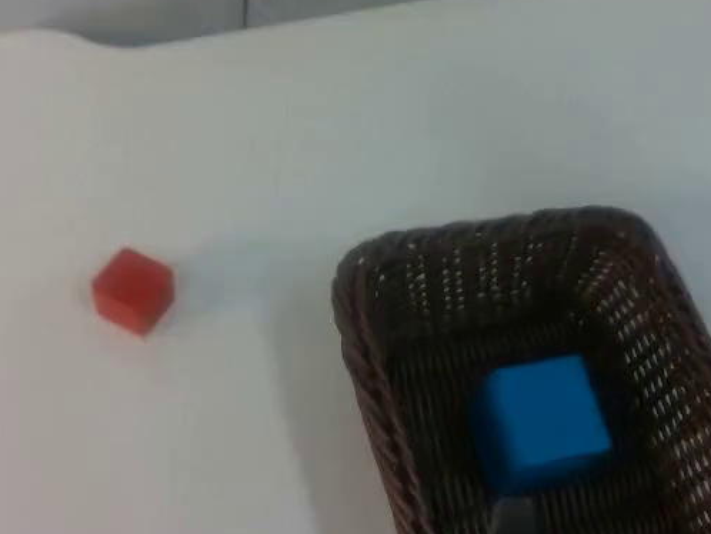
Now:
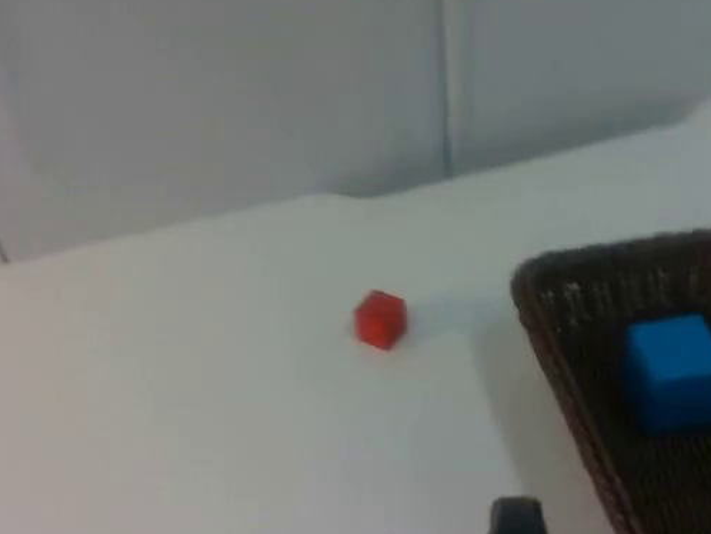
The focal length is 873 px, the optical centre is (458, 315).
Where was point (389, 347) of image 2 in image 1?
[144, 331]
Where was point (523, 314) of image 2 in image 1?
[347, 343]
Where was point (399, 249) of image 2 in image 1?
[166, 149]
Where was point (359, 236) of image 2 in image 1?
[105, 119]
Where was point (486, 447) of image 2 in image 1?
[283, 503]
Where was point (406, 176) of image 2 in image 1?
[179, 12]
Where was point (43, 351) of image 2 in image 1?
out of view
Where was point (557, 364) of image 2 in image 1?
[393, 437]
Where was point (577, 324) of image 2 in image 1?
[415, 320]
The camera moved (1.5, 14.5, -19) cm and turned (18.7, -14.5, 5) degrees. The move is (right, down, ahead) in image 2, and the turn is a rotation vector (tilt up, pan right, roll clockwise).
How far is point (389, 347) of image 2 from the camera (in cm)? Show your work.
In image 1: (144, 331)
Lens distortion: small
Without the rotation = (144, 331) rotated by (-18.7, 14.5, -5) degrees = (382, 639)
Shift in y = 639 - 347 = 292 px
Pixels from centre = 639 - 315 = 324 px
Depth = (focal length · move down - pixels from centre · move ahead) / shift = (873 · 14.5 - 324 · (-19)) / 292 = (12658.5 - (-6156)) / 292 = 18814.5 / 292 = 64.4 cm
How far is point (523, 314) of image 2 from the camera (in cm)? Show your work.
In image 1: (347, 343)
Lens distortion: small
Without the rotation = (347, 343) rotated by (-18.7, 14.5, -5) degrees = (587, 644)
Shift in y = 644 - 314 = 330 px
Pixels from centre = 644 - 315 = 329 px
Depth = (focal length · move down - pixels from centre · move ahead) / shift = (873 · 14.5 - 329 · (-19)) / 330 = (12658.5 - (-6251)) / 330 = 18909.5 / 330 = 57.3 cm
